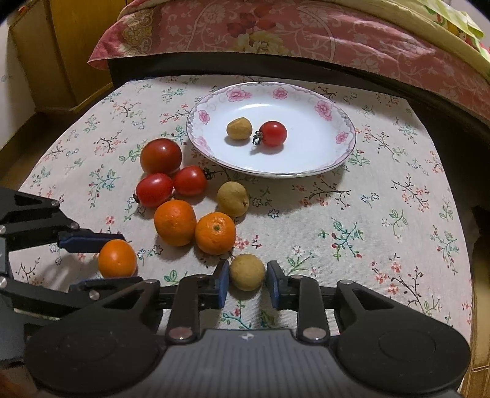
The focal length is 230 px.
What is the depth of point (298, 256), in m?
0.178
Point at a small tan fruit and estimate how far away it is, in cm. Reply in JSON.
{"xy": [246, 271], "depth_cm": 14.2}
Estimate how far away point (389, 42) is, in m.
0.223
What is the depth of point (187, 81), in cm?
35.2
